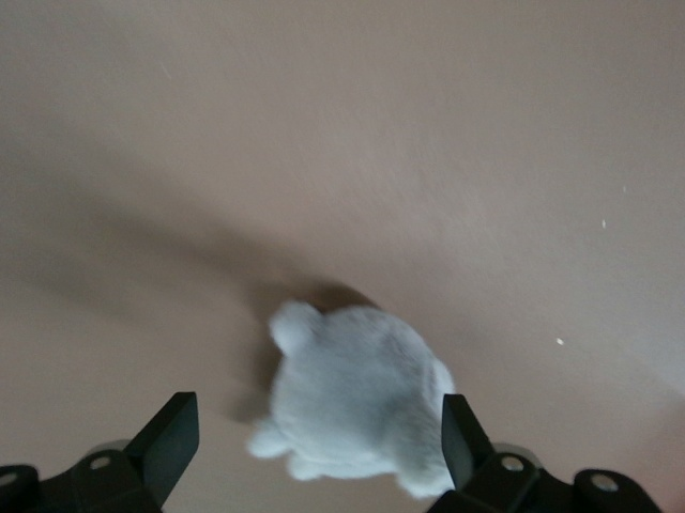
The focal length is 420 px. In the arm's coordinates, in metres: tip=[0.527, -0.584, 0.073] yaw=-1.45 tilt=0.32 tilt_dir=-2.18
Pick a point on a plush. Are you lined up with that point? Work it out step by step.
Plush: at (360, 402)
Spot straight below the gripper: (306, 371)
Offset right in the picture ≈ 0.022 m
Offset up in the picture ≈ -0.013 m
Picture right, in the arm's axes = (cos(yaw), sin(yaw)) = (cos(-1.45), sin(-1.45)) = (0.121, -0.993)
Picture up, in the arm's axes = (-sin(yaw), cos(yaw)) = (0.993, 0.121)
Move = offset right * picture right + offset up * picture up = 0.022 * (0.121, -0.993) + (-0.013) * (0.993, 0.121) = (-0.010, -0.023) m
Goal = tip + move = (0.527, -0.584) + (-0.010, -0.023) = (0.517, -0.607) m
Length of the move = sqrt((-0.010)^2 + (-0.023)^2) = 0.025 m
Lined up (within 0.02 m)? 0.025 >= 0.02, so no
